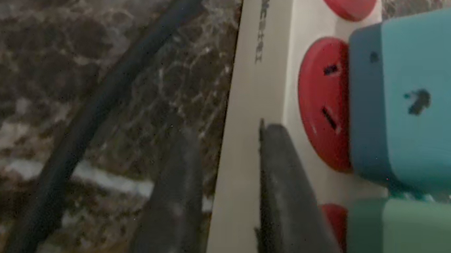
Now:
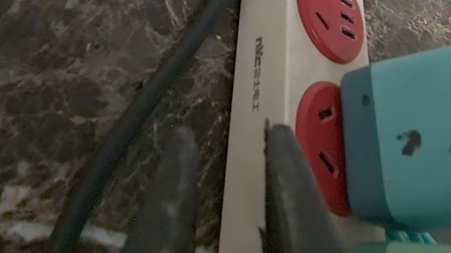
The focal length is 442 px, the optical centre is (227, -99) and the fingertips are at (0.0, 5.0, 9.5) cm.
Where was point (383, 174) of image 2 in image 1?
[388, 132]
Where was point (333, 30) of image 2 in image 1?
out of view
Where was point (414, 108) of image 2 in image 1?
[426, 66]
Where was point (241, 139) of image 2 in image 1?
[243, 89]
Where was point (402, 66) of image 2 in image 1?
[416, 23]
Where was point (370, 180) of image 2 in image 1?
[373, 138]
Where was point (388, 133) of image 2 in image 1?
[395, 91]
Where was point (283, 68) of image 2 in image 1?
[289, 22]
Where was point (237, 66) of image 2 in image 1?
[243, 18]
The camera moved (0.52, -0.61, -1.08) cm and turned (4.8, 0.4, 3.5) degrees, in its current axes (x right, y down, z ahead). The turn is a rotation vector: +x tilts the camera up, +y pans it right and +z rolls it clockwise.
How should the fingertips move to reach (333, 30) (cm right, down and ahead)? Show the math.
Same point in image 1: out of view, so can't triangulate
Depth by eye ≈ 16.5 cm
Right of the camera ≈ 4.0 cm
Down from the camera ≈ 4.5 cm
From the fingertips = (right, down, depth) - fingertips = (4.0, 4.5, 16.5) - (0.0, 5.0, 9.5) = (4.0, -0.5, 7.0) cm
Between the fingers? no
